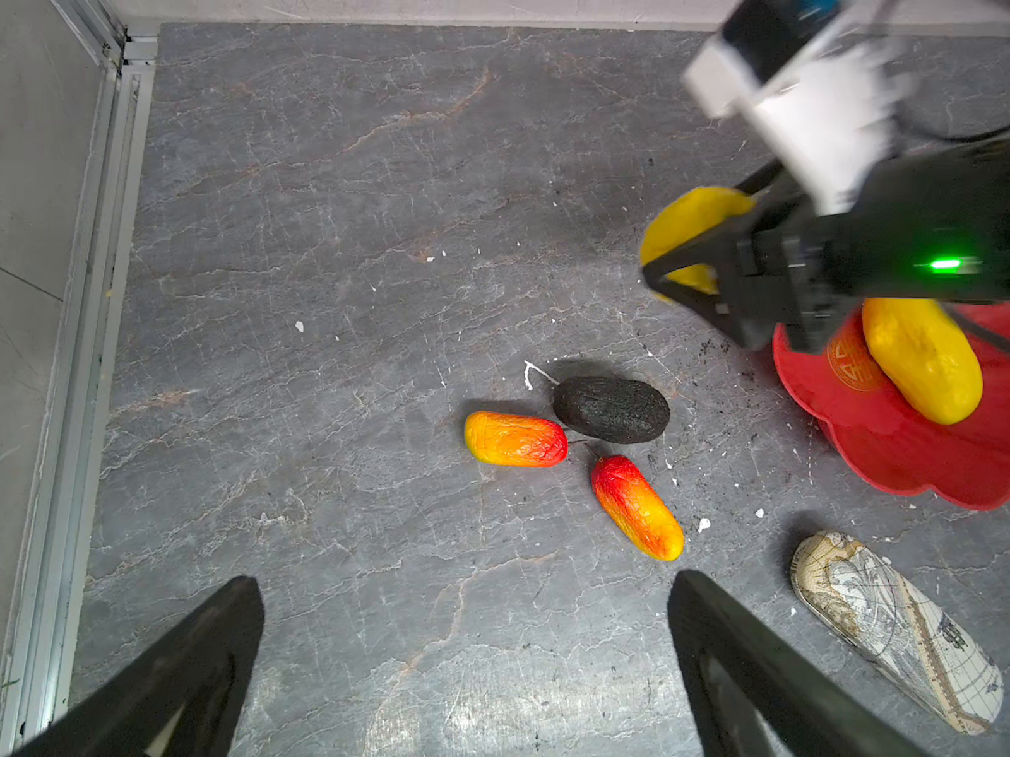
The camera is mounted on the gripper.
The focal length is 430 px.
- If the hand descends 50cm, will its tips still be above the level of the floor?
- no
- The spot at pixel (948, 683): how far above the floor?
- roughly 3.6cm
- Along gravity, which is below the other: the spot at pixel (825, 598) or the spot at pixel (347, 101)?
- the spot at pixel (347, 101)
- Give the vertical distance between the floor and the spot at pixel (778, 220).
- roughly 19.3cm
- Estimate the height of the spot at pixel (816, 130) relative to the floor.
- roughly 22.0cm
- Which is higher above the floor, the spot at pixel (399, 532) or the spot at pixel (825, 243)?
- the spot at pixel (825, 243)
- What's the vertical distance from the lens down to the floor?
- roughly 36.1cm
